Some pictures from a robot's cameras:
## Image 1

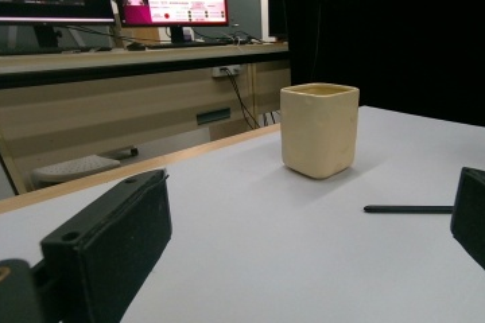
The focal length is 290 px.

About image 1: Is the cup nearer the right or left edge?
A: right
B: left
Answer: A
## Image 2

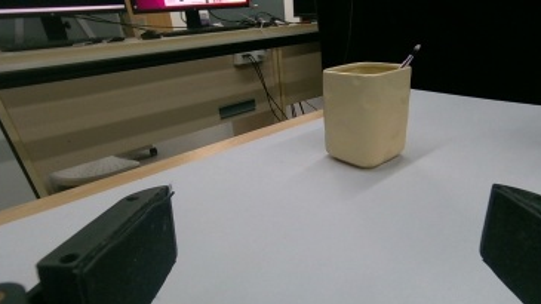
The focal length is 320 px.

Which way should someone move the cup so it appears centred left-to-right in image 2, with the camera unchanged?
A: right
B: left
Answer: B
